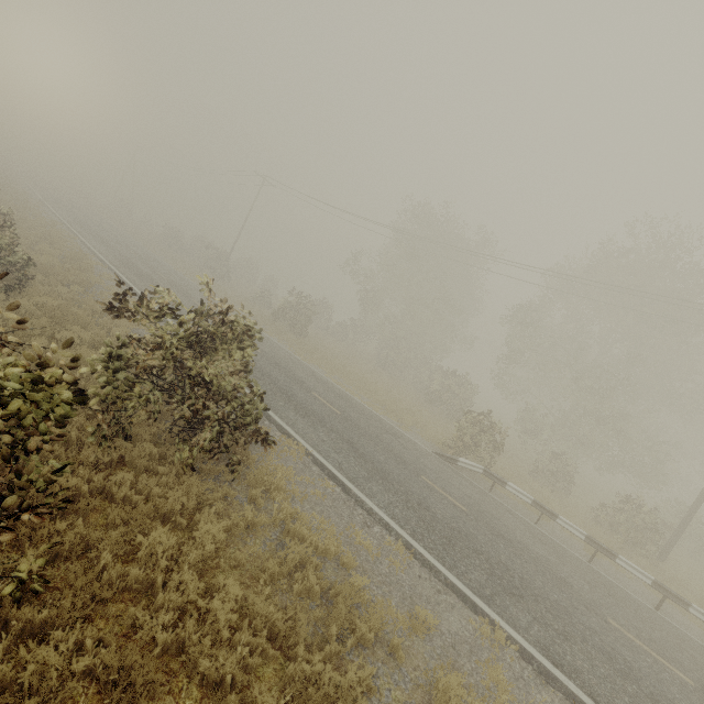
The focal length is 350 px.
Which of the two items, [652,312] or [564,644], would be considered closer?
[564,644]

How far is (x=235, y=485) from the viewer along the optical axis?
7625 millimetres

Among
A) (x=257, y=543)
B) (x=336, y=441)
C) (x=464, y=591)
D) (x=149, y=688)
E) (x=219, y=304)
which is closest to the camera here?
(x=149, y=688)

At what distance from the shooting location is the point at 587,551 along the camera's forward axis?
1359cm

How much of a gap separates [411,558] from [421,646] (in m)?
2.00

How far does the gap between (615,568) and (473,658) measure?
11.0m

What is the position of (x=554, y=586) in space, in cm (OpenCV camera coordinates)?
(539, 623, 934)

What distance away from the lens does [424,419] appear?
2141 centimetres

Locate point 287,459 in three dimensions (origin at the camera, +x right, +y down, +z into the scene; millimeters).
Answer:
(-1772, 2954, 9695)

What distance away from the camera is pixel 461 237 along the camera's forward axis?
3098 cm

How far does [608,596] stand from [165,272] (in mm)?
30441

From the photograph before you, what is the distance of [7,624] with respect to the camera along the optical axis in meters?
3.76

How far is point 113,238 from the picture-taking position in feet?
101

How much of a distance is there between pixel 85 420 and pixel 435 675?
773 centimetres

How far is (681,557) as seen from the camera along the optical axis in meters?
17.9

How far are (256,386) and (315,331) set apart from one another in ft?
93.1

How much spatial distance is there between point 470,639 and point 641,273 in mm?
25030

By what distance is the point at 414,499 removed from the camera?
10367 millimetres

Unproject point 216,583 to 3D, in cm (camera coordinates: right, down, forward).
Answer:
(-197, 336, 510)

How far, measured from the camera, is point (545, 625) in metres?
7.69

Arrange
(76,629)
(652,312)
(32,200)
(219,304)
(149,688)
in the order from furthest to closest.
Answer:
(32,200), (652,312), (219,304), (76,629), (149,688)

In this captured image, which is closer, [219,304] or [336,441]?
[219,304]

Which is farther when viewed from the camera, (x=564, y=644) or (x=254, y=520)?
(x=564, y=644)
